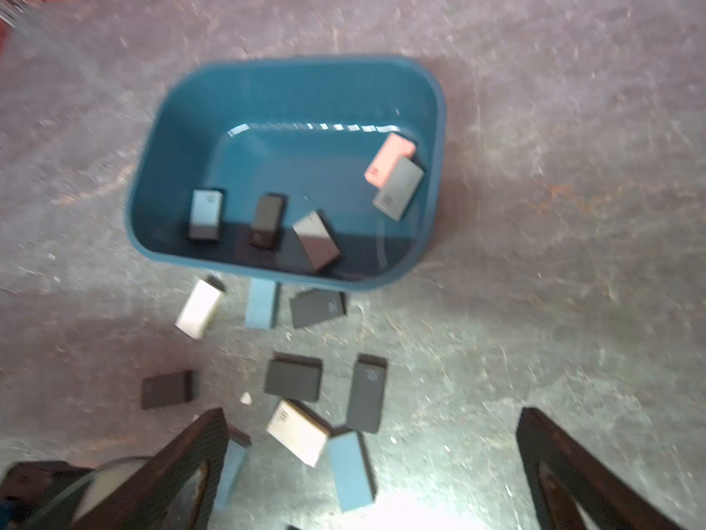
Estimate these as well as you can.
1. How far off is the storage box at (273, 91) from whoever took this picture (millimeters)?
268mm
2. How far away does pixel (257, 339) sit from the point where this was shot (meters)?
0.268m
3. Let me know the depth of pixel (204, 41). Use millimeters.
369mm
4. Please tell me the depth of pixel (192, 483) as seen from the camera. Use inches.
3.5in
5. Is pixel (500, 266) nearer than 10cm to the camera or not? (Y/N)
N
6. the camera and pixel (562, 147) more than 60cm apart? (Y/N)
N
